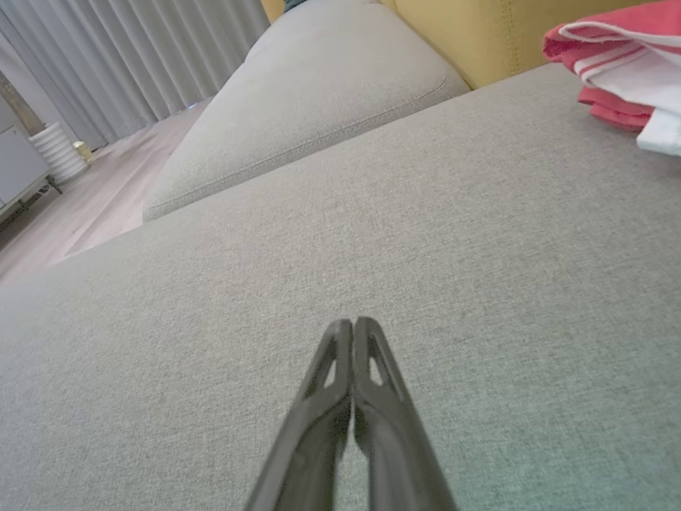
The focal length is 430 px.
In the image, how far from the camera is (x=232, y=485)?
0.562ft

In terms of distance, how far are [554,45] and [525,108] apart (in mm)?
63

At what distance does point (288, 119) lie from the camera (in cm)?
67.3

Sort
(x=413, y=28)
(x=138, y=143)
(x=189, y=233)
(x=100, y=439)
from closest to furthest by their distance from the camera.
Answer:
(x=100, y=439) < (x=189, y=233) < (x=413, y=28) < (x=138, y=143)

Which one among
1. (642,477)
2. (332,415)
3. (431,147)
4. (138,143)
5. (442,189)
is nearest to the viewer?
(332,415)

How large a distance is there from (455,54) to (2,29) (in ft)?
13.584

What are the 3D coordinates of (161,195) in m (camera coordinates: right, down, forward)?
(-0.285, -0.094, 0.695)

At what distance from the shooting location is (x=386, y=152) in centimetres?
35.3

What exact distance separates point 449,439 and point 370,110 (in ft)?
1.770

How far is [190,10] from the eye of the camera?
3380 mm

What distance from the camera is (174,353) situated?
0.247 m

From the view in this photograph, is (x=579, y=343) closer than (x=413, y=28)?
Yes

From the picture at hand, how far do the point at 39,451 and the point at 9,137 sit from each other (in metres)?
3.221

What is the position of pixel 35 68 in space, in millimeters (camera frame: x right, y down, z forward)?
(-2472, -1509, 3574)

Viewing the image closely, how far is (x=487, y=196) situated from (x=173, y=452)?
214 mm

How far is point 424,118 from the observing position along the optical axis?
39.9cm

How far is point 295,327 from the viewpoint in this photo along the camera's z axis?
223 mm

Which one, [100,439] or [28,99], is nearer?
[100,439]

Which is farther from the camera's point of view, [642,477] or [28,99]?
[28,99]

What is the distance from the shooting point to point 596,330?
0.161 m

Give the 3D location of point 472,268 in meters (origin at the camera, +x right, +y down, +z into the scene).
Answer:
(0.064, 0.006, 0.207)

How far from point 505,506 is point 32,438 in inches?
10.43

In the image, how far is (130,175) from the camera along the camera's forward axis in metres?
2.577
